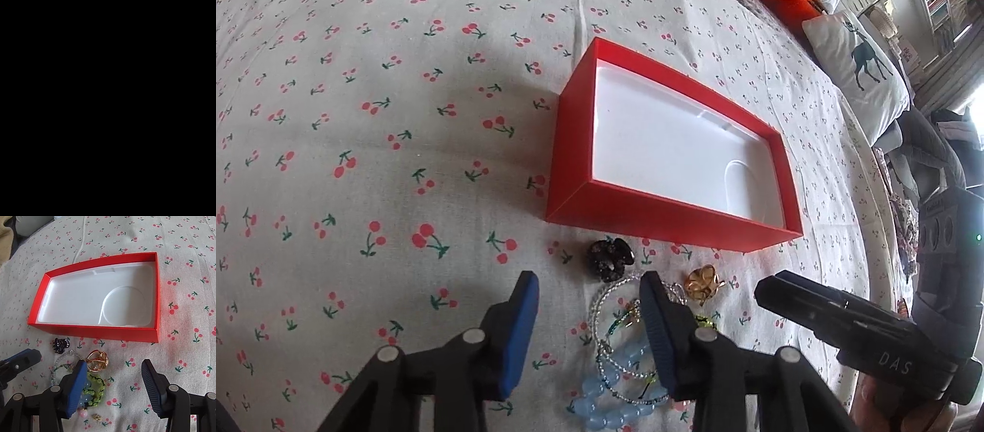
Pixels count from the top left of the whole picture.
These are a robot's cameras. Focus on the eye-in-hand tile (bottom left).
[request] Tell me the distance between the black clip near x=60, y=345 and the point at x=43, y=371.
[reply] around 6.4 cm
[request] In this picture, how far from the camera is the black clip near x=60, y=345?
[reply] around 18.9 cm
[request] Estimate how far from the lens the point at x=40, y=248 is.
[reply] around 33.8 cm
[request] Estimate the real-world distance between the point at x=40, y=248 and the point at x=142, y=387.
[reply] around 45.0 cm
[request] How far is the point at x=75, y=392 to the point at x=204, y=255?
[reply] around 23.9 cm
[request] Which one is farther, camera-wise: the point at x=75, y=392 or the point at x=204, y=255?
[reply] the point at x=204, y=255
